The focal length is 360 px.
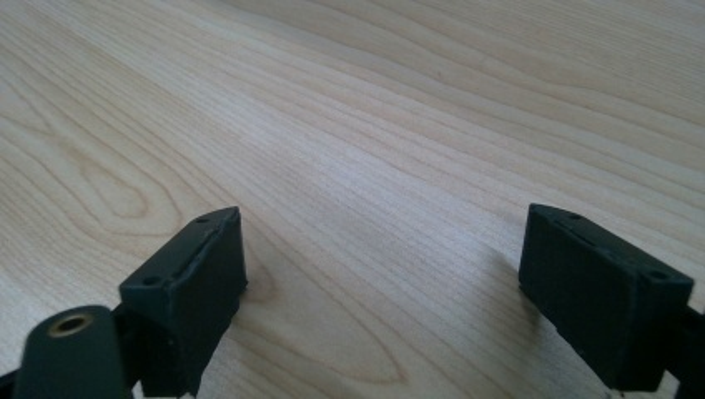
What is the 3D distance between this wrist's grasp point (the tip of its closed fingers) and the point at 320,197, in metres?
0.021

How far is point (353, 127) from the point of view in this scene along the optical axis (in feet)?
0.425

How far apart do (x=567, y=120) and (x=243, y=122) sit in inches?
4.65

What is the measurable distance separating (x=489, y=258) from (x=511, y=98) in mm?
67

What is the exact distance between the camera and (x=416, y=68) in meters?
0.144

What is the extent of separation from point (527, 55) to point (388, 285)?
0.114 metres

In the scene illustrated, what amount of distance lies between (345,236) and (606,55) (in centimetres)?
13.4

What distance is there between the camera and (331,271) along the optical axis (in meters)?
0.104

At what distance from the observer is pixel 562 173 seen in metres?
0.120

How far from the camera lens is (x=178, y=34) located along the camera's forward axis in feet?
0.508

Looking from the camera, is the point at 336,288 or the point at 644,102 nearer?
the point at 336,288

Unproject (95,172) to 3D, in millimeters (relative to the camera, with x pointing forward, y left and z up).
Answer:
(120, 86, 9)

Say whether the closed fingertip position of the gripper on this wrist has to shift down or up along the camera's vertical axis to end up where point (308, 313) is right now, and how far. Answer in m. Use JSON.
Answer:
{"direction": "down", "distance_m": 0.024}

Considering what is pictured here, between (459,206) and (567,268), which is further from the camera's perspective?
(459,206)

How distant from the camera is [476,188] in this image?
0.384ft

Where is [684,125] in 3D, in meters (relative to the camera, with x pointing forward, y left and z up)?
(0.130, -0.120, 0.027)

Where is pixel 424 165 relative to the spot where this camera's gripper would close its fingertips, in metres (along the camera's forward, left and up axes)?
(0.009, -0.016, 0.018)

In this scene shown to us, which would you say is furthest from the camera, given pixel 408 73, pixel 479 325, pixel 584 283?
pixel 408 73

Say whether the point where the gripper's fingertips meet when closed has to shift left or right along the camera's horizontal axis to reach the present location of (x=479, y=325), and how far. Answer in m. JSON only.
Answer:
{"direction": "right", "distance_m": 0.025}

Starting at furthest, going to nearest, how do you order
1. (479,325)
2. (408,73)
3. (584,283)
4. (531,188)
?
(408,73) > (531,188) > (479,325) > (584,283)

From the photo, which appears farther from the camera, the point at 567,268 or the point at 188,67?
the point at 188,67

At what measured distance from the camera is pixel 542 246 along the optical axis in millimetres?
79

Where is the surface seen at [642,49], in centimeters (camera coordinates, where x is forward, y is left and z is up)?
(15.0, -12.2, 6.3)

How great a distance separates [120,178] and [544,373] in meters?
0.138

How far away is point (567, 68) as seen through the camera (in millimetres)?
144

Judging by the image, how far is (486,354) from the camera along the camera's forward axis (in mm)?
92

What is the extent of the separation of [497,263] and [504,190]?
26 millimetres
